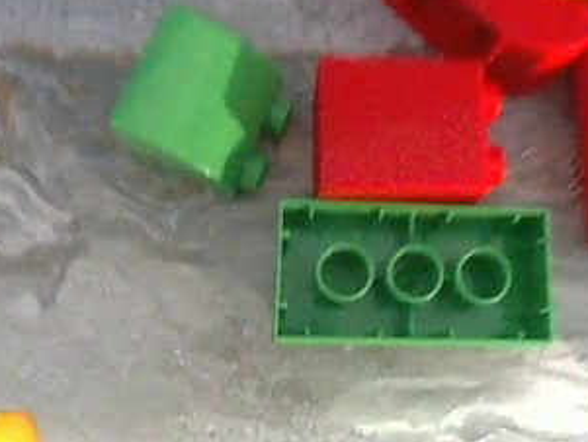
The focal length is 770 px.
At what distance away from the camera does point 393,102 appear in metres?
0.17

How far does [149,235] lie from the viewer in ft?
0.65

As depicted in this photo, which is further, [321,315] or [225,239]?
[225,239]

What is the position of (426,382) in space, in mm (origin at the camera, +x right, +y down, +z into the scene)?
(33, 40, 191)

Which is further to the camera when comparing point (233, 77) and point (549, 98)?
point (549, 98)

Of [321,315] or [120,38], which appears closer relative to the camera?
[321,315]

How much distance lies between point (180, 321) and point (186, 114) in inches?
2.05

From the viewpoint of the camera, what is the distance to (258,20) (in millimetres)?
208

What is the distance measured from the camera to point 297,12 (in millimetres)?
209

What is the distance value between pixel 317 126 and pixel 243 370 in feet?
0.20

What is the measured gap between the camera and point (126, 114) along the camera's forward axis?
0.17 m

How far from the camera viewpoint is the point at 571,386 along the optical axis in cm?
19.2

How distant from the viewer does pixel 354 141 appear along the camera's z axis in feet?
0.56

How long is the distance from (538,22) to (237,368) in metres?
0.11

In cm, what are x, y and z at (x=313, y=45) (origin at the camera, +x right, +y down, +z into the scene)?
(0.5, -4.8, 20.7)

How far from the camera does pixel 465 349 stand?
0.19 m

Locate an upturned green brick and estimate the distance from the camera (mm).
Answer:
[413,272], 177 mm
